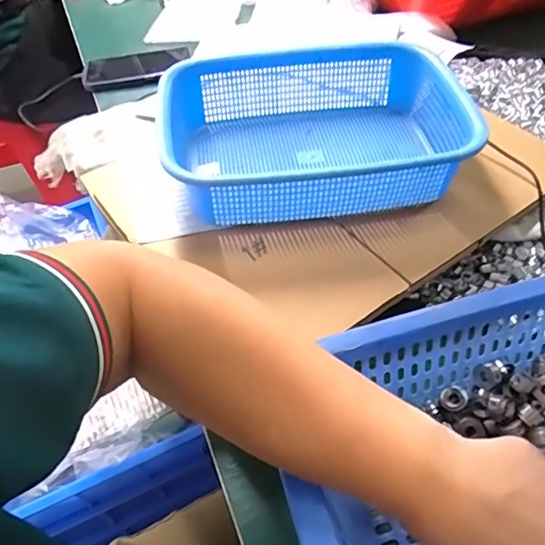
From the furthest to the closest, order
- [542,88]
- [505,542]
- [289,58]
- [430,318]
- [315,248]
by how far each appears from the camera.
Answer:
[542,88] → [289,58] → [315,248] → [430,318] → [505,542]

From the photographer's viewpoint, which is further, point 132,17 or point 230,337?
point 132,17

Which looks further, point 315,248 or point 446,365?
point 315,248

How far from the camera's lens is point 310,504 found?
11.21 inches

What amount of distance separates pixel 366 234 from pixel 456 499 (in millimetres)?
259

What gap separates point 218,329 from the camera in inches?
11.16

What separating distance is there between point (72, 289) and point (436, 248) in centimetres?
31.9

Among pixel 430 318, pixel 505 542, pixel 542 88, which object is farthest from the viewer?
pixel 542 88

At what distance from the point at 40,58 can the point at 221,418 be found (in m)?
1.248

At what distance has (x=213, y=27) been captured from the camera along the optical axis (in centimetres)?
99.8

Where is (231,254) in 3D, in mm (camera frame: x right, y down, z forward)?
(-36, -16, 461)

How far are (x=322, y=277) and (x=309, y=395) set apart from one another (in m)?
0.177

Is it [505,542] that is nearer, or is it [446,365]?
[505,542]

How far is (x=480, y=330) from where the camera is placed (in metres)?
0.377

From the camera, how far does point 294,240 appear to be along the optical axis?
18.65 inches

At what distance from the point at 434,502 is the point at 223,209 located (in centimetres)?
28.6

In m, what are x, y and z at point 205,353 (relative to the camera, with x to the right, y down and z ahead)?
(-0.036, 0.044, 0.282)

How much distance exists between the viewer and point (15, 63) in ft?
4.036

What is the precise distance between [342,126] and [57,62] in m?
0.997

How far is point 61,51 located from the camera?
1264 mm

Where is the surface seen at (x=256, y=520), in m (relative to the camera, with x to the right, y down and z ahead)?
(-0.012, 0.186, 0.388)

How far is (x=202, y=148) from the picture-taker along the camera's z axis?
56.0 centimetres

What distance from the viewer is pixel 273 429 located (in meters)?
0.277
